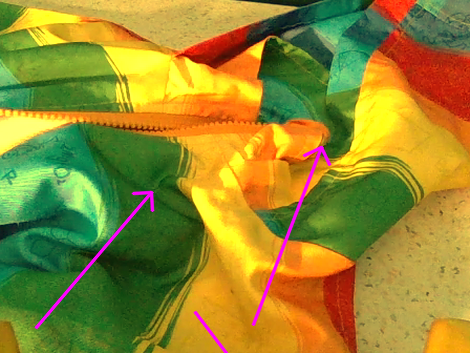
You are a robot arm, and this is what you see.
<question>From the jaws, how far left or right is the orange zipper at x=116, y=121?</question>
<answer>Left by 5.4 cm.</answer>
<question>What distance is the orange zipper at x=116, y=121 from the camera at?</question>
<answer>About 21.8 cm.</answer>
